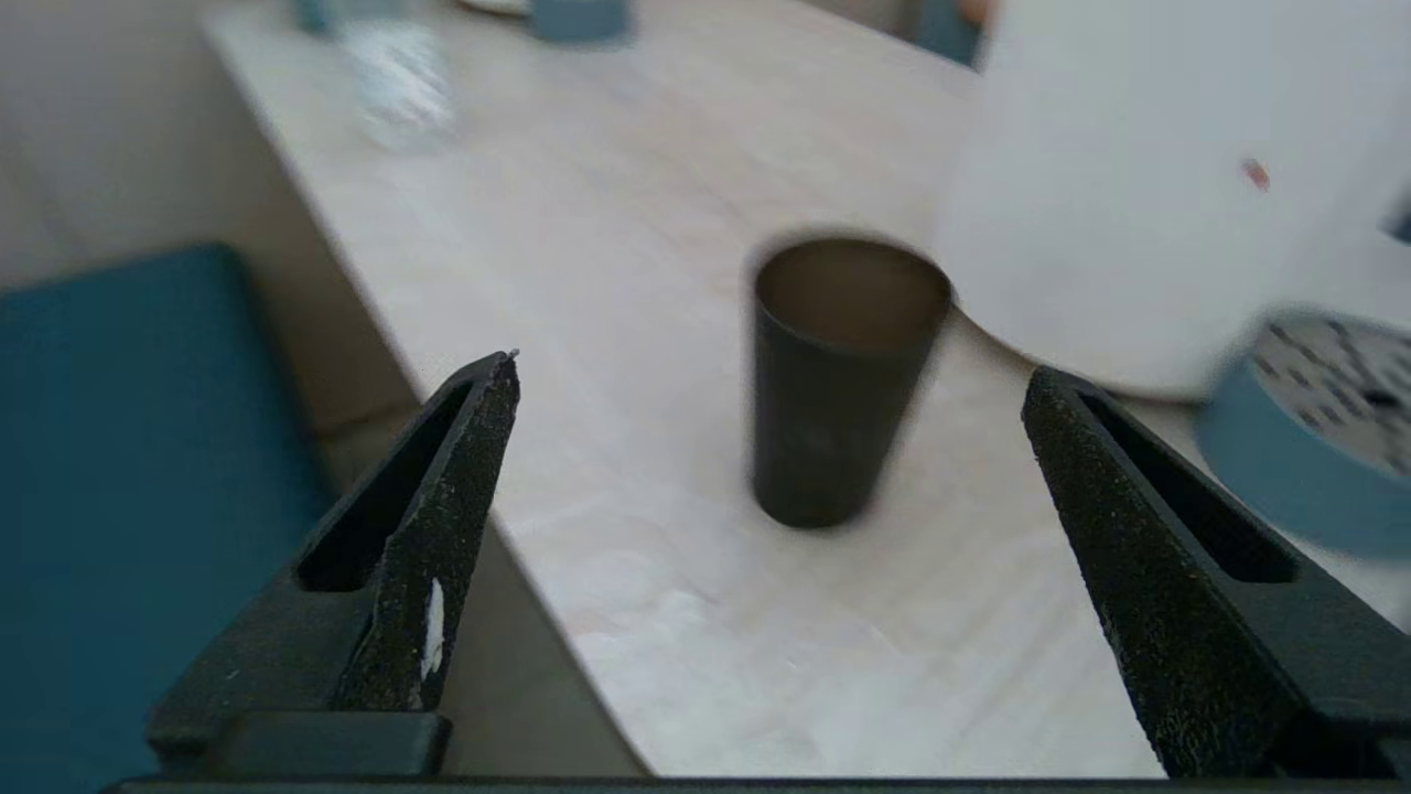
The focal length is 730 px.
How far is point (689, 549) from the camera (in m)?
0.327
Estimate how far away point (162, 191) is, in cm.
110.7
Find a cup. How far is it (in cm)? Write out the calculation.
Position in the image: (850, 290)
Edge pixels: (849, 518), (852, 236)
Apparent span = √((852 - 849)² + (518 - 236)²) = 282 px
Actual span ≈ 12.4 cm
Depth = focal length × actual span / apparent span = 730 × 12.4 / 282 = 32.1 cm
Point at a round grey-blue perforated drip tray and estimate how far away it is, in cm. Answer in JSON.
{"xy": [1305, 420], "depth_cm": 32.8}
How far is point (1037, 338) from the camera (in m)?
0.406
